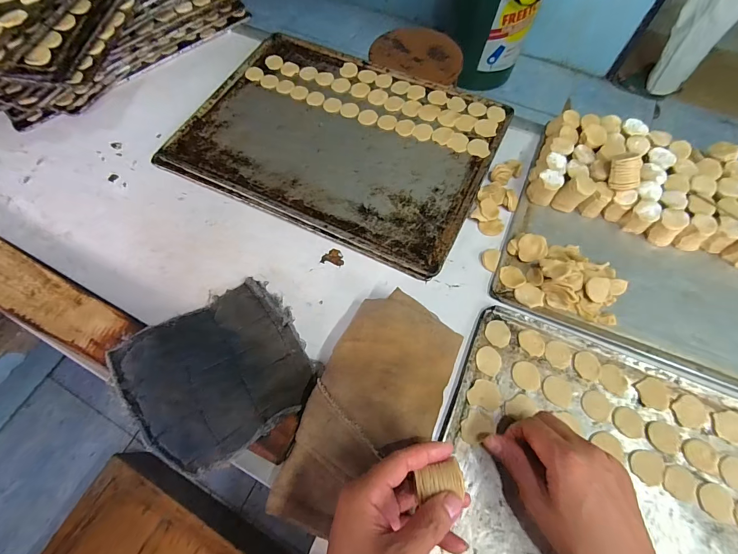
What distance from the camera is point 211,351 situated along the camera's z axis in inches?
14.87

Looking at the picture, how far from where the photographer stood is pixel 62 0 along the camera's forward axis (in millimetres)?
444

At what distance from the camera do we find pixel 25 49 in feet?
1.373

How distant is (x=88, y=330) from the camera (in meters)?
0.393

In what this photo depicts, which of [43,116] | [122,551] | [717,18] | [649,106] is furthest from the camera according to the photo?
[649,106]

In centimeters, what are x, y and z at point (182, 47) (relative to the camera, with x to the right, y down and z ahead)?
(-35.2, -43.4, 65.3)

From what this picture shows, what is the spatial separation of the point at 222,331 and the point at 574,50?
7.134ft

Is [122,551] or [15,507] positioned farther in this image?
[15,507]

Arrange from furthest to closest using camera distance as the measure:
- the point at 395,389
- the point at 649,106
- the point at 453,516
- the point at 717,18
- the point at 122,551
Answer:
1. the point at 649,106
2. the point at 717,18
3. the point at 122,551
4. the point at 395,389
5. the point at 453,516

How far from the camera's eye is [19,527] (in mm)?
992

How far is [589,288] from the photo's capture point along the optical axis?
41.2 cm

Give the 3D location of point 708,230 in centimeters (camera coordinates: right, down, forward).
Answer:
(41.6, -5.7, 42.2)

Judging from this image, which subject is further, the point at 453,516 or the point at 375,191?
the point at 375,191

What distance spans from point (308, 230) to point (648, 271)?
44.1 cm

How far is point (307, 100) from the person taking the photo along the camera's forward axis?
1.884ft

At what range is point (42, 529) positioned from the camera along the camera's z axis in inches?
38.86

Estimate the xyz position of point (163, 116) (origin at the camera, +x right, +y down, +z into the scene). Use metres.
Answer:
(-0.338, -0.265, 0.569)

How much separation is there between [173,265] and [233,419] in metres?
0.235

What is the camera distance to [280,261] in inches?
17.83

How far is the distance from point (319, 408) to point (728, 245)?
1.749ft

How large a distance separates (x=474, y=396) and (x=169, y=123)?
0.614 metres

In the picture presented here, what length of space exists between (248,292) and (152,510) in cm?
79.0

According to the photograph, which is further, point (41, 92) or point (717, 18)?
point (717, 18)
